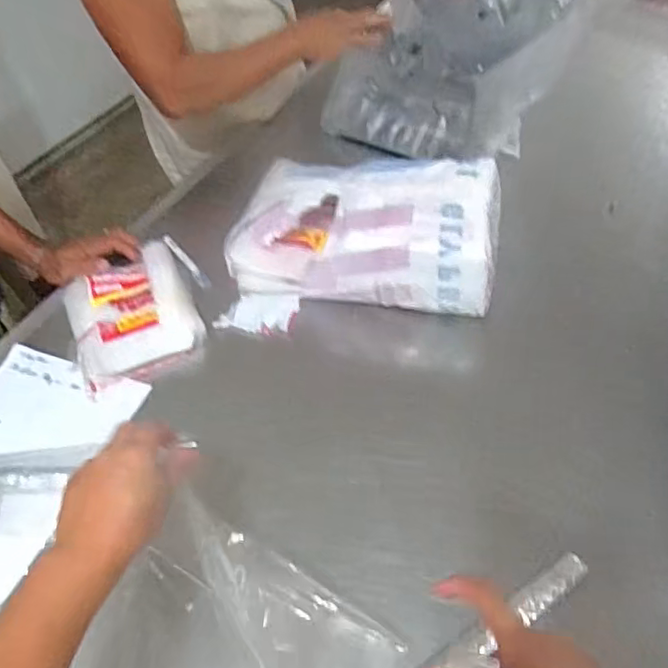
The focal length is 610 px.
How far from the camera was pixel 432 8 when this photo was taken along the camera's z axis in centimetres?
89.6

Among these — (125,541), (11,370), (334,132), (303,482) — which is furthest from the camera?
(334,132)

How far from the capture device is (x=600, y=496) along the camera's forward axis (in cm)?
61.0

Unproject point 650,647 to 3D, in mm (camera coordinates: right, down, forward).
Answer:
(270, 267, 518)

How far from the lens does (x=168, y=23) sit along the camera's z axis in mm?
913

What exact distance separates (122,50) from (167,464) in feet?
2.367

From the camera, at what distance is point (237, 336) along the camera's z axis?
30.87 inches

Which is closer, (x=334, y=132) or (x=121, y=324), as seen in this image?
(x=121, y=324)

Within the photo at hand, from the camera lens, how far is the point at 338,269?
0.753m

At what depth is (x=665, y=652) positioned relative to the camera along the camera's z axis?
511 millimetres

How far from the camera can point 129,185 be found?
2442mm

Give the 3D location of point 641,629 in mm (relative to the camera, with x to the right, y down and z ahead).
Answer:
(267, 257, 529)

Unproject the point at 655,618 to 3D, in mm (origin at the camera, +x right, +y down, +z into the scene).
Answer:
(279, 247, 528)

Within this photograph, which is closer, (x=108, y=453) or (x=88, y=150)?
(x=108, y=453)

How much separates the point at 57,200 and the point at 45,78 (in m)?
0.449

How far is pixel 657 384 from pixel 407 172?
1.284ft

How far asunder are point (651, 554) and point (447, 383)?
0.281 meters

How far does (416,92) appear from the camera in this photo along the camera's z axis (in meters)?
0.976

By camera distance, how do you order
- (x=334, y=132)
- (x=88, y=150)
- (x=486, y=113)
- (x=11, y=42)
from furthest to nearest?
(x=88, y=150), (x=11, y=42), (x=334, y=132), (x=486, y=113)

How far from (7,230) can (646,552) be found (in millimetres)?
863

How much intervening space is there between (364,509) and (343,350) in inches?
8.49

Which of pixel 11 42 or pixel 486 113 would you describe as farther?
pixel 11 42

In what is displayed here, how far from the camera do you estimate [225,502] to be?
62.7 cm
